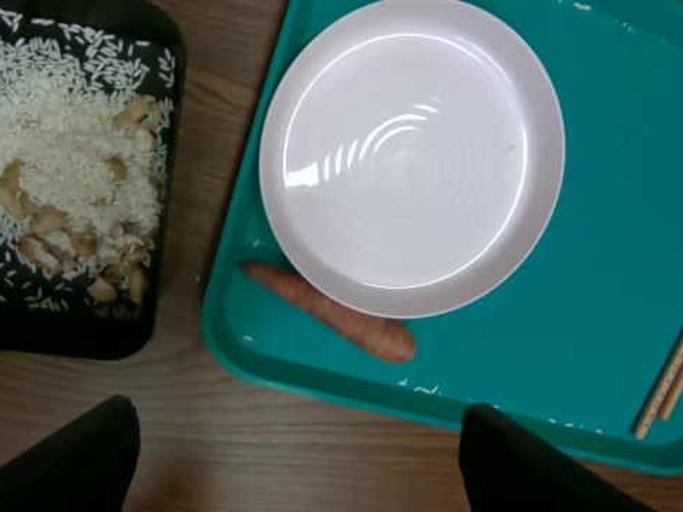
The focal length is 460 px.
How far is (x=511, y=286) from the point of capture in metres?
0.329

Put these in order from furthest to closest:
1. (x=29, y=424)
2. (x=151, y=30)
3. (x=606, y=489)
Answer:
(x=29, y=424) → (x=151, y=30) → (x=606, y=489)

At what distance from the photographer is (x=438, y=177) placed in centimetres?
29.8

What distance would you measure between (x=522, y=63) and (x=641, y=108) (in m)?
0.102

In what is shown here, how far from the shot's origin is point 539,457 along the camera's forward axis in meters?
0.073

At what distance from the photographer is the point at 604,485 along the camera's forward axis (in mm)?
65

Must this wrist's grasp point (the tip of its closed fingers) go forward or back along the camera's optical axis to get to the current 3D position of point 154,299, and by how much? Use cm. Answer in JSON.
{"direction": "forward", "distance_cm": 17.1}

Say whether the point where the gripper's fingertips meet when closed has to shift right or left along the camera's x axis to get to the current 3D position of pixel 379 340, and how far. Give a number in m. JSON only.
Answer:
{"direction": "right", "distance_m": 0.032}

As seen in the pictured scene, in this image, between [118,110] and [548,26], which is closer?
[118,110]

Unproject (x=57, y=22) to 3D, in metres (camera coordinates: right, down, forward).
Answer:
(-0.154, -0.128, 0.237)

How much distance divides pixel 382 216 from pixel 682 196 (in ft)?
0.714

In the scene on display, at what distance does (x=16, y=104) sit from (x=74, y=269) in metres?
0.097

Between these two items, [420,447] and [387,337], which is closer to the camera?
[387,337]

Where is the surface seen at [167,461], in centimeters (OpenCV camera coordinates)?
(-12.0, 14.2, 30.7)

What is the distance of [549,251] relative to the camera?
0.329 metres

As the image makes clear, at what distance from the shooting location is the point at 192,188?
0.273 metres

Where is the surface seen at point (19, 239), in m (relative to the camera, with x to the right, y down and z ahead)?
(-0.187, -0.010, 0.252)

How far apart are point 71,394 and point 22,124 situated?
0.169 m

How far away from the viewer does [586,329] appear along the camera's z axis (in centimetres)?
34.9

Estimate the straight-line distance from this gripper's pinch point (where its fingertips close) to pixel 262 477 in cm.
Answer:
26.5

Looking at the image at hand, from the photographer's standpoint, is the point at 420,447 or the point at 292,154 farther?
the point at 420,447

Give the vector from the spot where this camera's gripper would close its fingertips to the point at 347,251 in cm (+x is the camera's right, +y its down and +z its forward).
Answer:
(1.3, -3.7, 20.1)

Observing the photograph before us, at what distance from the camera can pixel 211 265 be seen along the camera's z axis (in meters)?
0.285

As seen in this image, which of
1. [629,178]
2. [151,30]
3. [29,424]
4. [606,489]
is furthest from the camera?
[629,178]

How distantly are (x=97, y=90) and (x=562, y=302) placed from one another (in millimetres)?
332

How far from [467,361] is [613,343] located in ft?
0.376

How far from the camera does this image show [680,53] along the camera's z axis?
1.043 ft
